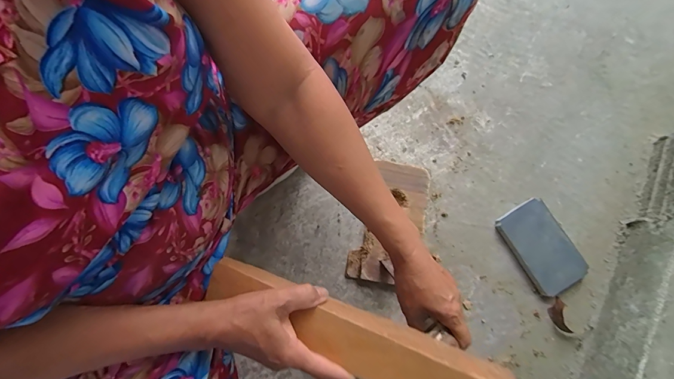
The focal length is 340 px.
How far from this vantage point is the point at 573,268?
0.588 m

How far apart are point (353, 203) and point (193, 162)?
0.162m

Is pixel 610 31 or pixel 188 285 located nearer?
pixel 188 285

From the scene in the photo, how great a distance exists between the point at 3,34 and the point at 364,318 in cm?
32.3

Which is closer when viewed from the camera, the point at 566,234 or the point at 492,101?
the point at 566,234

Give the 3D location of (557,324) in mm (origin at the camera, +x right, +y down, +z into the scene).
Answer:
(374, 229, 575)

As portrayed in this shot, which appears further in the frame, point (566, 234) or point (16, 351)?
point (566, 234)

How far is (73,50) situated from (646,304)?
2.370ft

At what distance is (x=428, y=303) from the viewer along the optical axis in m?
0.370

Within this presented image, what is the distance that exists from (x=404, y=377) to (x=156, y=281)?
0.805 feet

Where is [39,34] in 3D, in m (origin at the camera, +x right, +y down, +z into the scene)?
(-0.147, -0.076, 0.167)

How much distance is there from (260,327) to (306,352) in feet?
0.166

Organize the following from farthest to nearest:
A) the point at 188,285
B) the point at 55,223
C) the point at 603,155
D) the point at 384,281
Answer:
1. the point at 603,155
2. the point at 384,281
3. the point at 188,285
4. the point at 55,223

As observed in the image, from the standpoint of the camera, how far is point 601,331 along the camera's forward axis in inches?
21.73

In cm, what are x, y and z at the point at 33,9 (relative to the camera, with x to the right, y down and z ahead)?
(-14.5, -8.6, 16.2)

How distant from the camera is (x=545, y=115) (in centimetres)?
67.4

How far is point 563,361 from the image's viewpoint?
56.3 cm

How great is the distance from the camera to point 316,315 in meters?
0.333

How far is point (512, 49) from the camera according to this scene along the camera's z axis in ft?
2.318

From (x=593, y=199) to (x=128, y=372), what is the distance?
75.3 centimetres

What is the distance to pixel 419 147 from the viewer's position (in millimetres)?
658

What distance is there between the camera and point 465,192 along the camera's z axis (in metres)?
0.639

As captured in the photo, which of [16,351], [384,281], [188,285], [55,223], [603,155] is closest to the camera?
[55,223]
